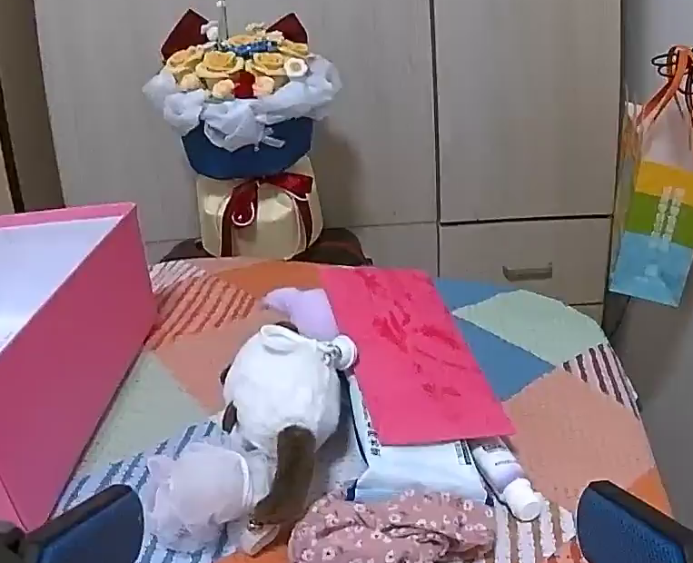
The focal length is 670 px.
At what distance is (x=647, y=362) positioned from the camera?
1.143 m

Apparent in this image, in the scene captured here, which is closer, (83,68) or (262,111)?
(262,111)

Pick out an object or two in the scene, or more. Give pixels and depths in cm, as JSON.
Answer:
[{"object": "red card", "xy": [415, 350], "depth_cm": 44.9}, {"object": "plush dog", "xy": [284, 390], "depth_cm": 38.9}, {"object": "white packet", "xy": [422, 471], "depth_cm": 37.1}, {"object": "purple toy", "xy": [299, 301], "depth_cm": 50.2}]

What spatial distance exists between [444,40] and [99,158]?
662 mm

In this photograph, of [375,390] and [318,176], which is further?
[318,176]

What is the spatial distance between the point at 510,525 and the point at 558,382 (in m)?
0.163

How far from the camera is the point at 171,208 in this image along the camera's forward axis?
1.244m

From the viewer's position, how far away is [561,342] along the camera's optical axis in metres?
0.553

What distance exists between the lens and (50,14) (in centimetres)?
108.6

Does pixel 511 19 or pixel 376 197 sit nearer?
pixel 511 19

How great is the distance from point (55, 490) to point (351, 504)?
0.633ft

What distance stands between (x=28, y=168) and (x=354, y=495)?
125.3 centimetres

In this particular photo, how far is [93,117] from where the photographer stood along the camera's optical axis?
1167 millimetres

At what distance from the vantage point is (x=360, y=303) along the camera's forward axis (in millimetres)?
487

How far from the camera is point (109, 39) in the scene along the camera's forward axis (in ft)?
3.649

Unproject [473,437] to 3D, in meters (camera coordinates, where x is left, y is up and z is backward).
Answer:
(-0.076, -0.092, -0.391)

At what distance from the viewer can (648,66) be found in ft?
3.471

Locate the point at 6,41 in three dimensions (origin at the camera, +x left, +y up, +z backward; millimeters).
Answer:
(720, 524, -1251)
